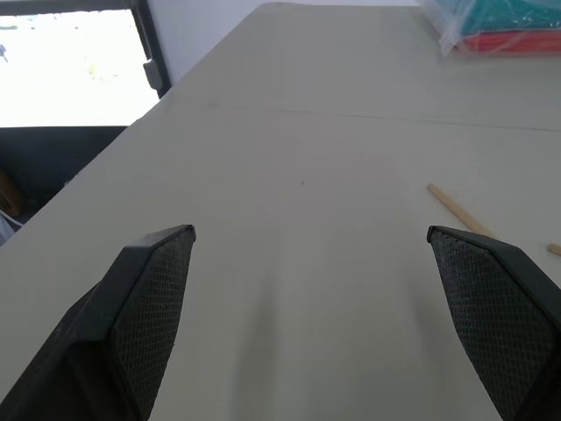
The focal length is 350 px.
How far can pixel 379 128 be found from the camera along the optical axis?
12.14 inches

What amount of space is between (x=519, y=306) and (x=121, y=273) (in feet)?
0.251

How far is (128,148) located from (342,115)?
0.196 metres

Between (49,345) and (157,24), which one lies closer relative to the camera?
(49,345)

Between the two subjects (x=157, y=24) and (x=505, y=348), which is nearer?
(x=505, y=348)

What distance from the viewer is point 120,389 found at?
61 mm

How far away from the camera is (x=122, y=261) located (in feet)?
0.232

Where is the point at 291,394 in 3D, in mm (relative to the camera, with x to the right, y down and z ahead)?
(5, 75, 142)

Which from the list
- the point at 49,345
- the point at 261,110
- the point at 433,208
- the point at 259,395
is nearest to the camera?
the point at 49,345

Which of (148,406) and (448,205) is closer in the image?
(148,406)

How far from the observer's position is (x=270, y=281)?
0.612 ft

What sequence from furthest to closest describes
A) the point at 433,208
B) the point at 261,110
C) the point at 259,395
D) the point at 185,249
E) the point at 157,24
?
the point at 157,24, the point at 261,110, the point at 433,208, the point at 259,395, the point at 185,249

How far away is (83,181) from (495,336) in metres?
0.279

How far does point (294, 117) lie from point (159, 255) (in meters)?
0.276

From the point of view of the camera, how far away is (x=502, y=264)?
0.233 ft

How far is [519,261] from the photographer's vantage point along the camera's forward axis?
72mm

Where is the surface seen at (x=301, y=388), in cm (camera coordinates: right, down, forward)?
(0.9, 7.3, 14.3)

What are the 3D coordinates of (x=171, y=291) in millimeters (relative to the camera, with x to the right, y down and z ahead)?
(-26, 19, 83)

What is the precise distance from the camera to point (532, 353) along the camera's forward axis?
61 millimetres

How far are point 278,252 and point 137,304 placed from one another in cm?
13.9

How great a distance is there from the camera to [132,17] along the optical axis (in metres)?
0.883

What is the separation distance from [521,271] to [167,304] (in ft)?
0.249

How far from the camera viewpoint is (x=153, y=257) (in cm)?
7.3
